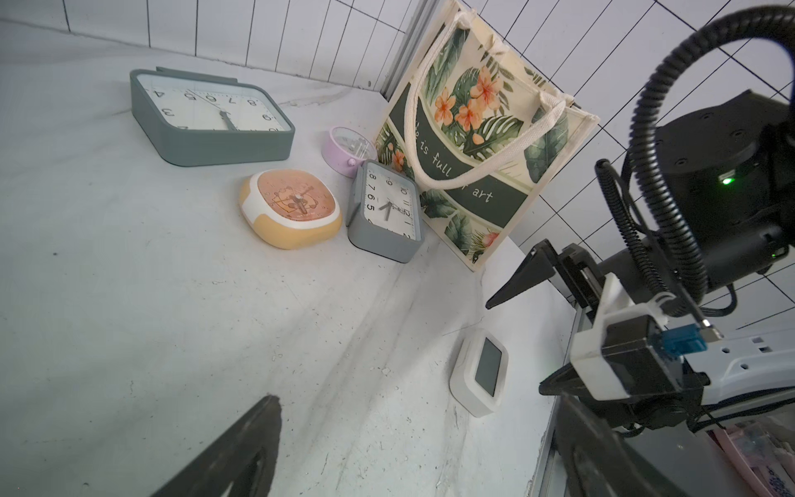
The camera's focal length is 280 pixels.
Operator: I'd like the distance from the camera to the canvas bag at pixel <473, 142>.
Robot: I'd say 15.4 inches.
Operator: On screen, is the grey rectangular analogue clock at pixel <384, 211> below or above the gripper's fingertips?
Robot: The grey rectangular analogue clock at pixel <384, 211> appears above the gripper's fingertips in the picture.
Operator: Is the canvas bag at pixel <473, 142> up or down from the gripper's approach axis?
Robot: Move up.
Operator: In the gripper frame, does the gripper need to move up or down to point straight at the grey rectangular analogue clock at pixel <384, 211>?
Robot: Go down.
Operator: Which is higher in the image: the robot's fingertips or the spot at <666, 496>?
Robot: The robot's fingertips are higher in the image.
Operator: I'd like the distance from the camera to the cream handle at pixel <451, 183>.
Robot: I'd say 15.9 inches.
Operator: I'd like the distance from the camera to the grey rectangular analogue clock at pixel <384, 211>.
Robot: I'd say 15.1 inches.
